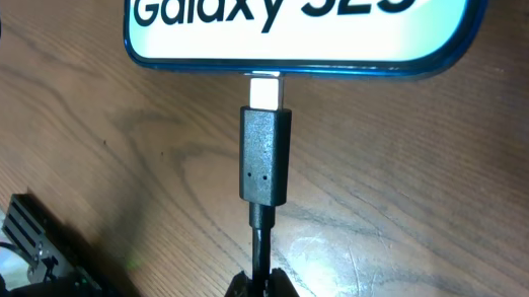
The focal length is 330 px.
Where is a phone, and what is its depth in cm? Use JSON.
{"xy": [372, 38], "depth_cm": 5.3}
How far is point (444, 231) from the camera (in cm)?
21.6
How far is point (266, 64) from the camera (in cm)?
6.2
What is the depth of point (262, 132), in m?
0.076
